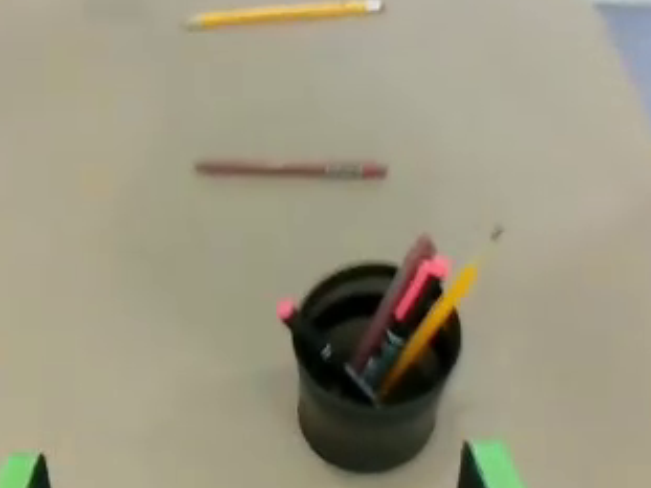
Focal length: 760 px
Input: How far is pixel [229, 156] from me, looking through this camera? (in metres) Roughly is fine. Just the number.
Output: 0.57
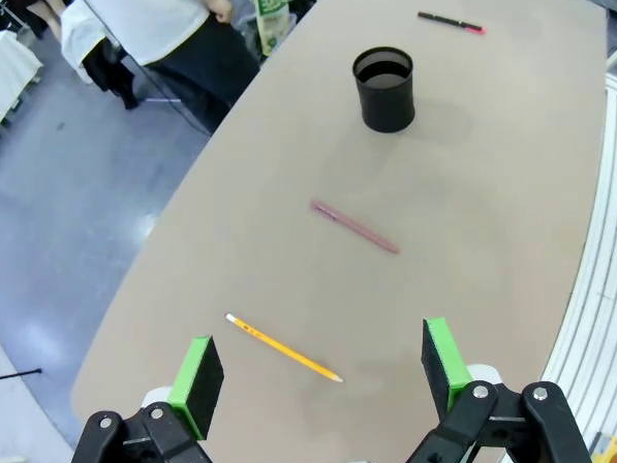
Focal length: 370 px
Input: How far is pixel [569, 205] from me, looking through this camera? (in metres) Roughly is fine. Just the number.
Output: 0.43
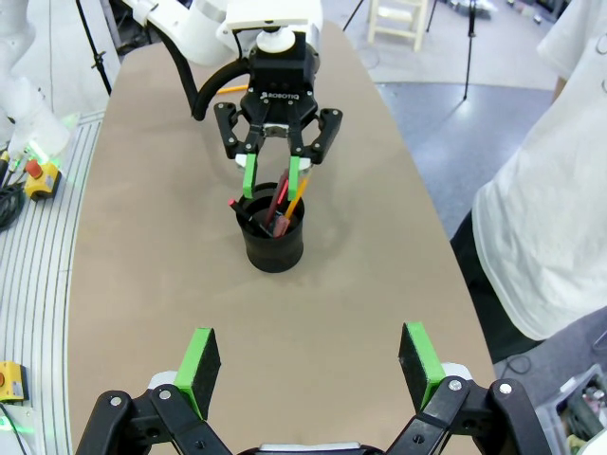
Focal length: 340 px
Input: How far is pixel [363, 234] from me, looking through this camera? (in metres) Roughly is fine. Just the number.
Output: 0.51
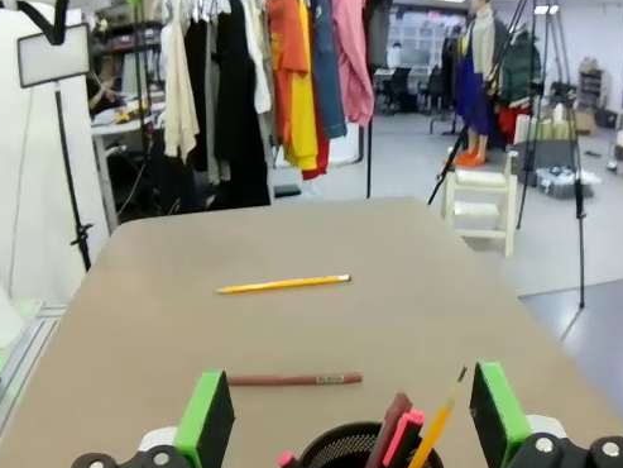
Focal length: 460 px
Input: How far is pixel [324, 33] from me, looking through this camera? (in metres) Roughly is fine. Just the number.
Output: 1.74
